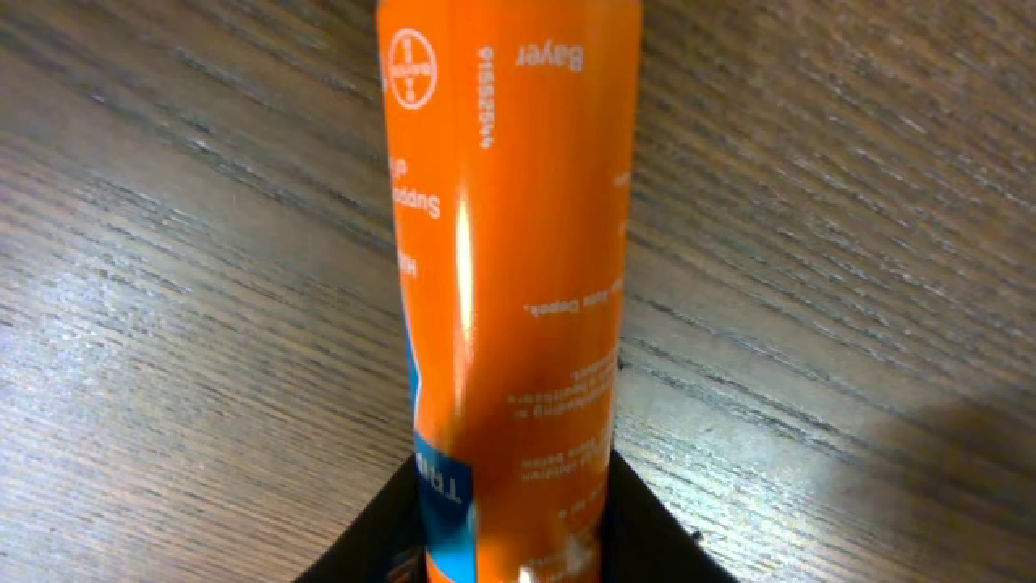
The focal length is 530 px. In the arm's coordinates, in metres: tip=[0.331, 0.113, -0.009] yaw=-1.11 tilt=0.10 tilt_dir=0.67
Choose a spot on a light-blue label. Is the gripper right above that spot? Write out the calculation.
Light-blue label: pixel (444, 485)
Going straight down, the gripper lands at: (515, 470)
Offset right in the image ≈ -0.008 m
Offset up in the image ≈ 0.017 m, ignoring height (the point only appears below the landing spot because of the viewpoint)
Image right, in the arm's axes = (cos(yaw), sin(yaw)) = (cos(-1.11), sin(-1.11)) = (0.445, -0.896)
Image up, in the arm's axes = (-sin(yaw), cos(yaw)) = (0.896, 0.445)
Move = offset right × image right + offset up × image up = -0.008 × (0.445, -0.896) + 0.017 × (0.896, 0.445) = (0.012, 0.015) m
New position = tip + move = (0.331, 0.113) + (0.012, 0.015) = (0.343, 0.128) m
Distance to move = √(0.012² + 0.015²) = 0.019 m
Lined up (within 0.02 m)? 0.019 < 0.02, so yes
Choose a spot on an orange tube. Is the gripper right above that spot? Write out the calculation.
Orange tube: pixel (509, 72)
Going straight down, the gripper lands at: (515, 470)
Offset right in the image ≈ 0.000 m
Offset up in the image ≈ 0.067 m
Image right, in the arm's axes = (cos(yaw), sin(yaw)) = (cos(-1.11), sin(-1.11)) = (0.445, -0.896)
Image up, in the arm's axes = (-sin(yaw), cos(yaw)) = (0.896, 0.445)
Move = offset right × image right + offset up × image up = 0.000 × (0.445, -0.896) + 0.067 × (0.896, 0.445) = (0.060, 0.030) m
New position = tip + move = (0.331, 0.113) + (0.060, 0.030) = (0.391, 0.143) m
Distance to move = √(0.060² + 0.030²) = 0.067 m
Lined up (within 0.02 m)? 0.067 ≥ 0.02, so no
